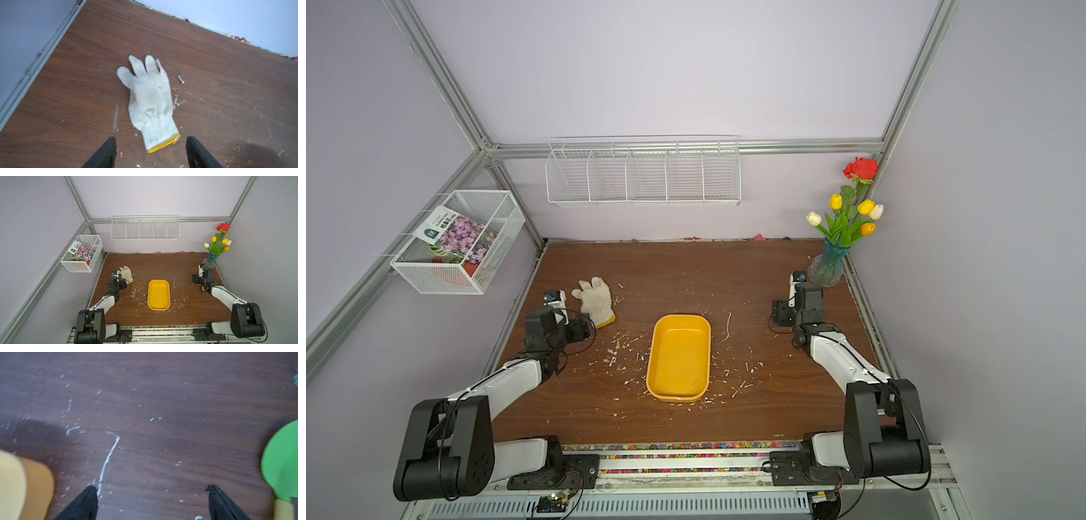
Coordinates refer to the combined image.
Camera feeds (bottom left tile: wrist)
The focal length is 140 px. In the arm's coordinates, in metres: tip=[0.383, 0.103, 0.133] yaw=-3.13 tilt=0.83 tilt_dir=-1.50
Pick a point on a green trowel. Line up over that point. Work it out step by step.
Green trowel: at (292, 464)
Where the gripper would land: (156, 484)
Gap right in the picture ≈ 0.202 m
Gap up in the picture ≈ 0.027 m
Picture right, in the arm's axes = (cos(yaw), sin(yaw)) = (cos(-3.13), sin(-3.13)) = (-1.000, -0.012)
Picture up, in the arm's axes = (-sin(yaw), cos(yaw)) = (0.012, -1.000)
Move = gap right × picture right + gap up × picture up = 0.202 × (-1.000, -0.012) + 0.027 × (0.012, -1.000) = (-0.202, -0.029) m
New position = tip + move = (0.383, 0.103) + (-0.202, -0.029) = (0.181, 0.074) m
Length of the move = √((-0.202)² + (-0.029)²) = 0.204 m
Lined up before moving (within 0.02 m)? 0.204 ≥ 0.02, so no
